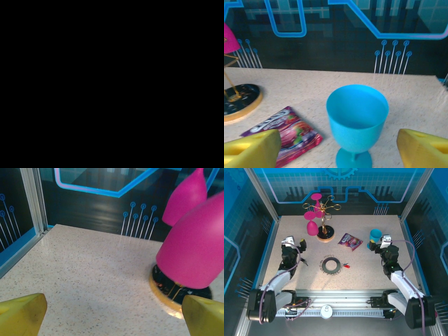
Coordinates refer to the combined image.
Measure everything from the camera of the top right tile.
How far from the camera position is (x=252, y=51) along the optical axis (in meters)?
0.58

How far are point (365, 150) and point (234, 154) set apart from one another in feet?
0.54

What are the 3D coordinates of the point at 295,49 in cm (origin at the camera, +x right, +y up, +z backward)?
(-16.7, 14.4, -54.7)

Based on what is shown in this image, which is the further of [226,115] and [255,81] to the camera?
[255,81]

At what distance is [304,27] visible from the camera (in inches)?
19.28

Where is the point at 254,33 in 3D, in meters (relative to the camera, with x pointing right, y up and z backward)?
(-0.324, 0.205, -0.533)

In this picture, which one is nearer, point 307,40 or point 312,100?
point 312,100

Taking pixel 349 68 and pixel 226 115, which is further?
pixel 349 68

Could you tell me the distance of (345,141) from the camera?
0.569ft

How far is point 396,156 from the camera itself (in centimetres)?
28.4

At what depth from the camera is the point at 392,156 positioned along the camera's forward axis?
0.936ft

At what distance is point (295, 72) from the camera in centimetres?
58.2

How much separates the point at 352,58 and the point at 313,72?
173 millimetres

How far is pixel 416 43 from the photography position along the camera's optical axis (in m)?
0.46

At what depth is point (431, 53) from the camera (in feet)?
1.55

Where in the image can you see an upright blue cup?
(357,118)

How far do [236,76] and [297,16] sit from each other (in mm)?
370

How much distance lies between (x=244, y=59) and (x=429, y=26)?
73.8cm
